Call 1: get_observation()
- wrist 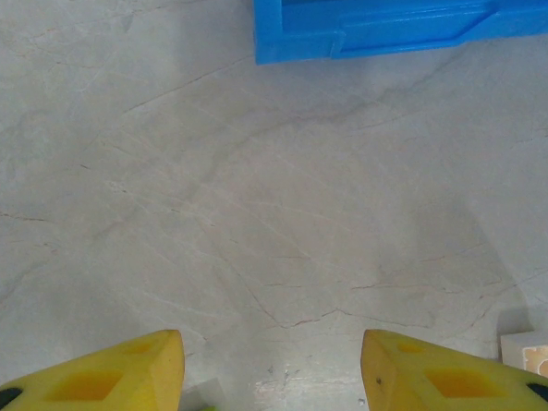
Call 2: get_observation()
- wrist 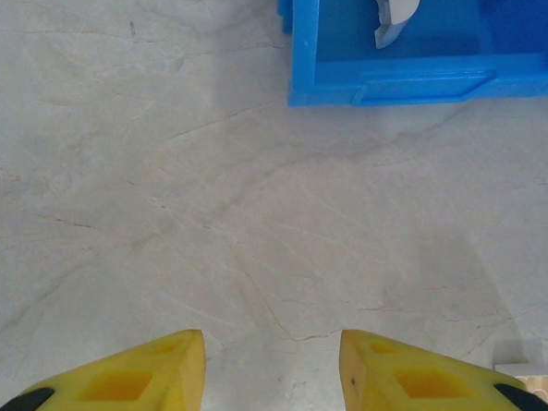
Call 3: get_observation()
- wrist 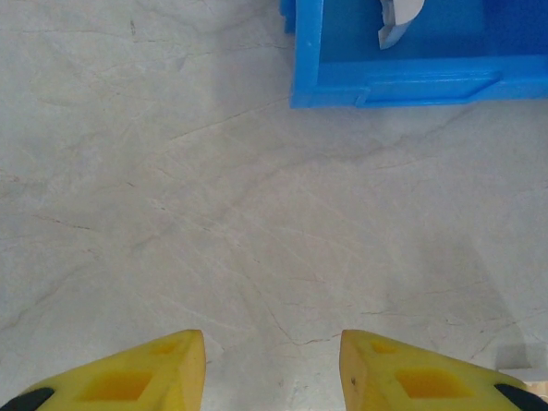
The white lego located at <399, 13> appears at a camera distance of 21.9 centimetres.
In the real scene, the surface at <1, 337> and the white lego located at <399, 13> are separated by 32.7 centimetres, point to point.
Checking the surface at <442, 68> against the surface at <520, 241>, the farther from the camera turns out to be the surface at <520, 241>.
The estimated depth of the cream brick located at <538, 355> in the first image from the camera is 21.0 centimetres.
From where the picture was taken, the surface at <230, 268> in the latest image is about 24.1 centimetres away.
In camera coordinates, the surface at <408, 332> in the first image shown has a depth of 22.5 centimetres.
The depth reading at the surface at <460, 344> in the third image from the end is 22.7 centimetres.
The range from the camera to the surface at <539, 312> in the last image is 24.5 centimetres.
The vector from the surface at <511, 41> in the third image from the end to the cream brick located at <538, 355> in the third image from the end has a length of 19.0 centimetres.
